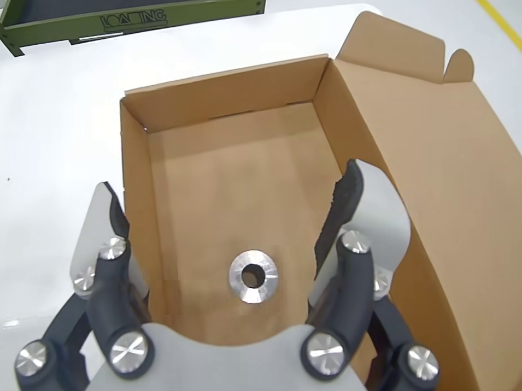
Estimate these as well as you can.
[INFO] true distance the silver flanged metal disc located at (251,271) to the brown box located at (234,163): 12.4cm.
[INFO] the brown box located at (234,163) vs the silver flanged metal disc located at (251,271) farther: The brown box.
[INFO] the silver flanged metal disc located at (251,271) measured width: 3.8cm.
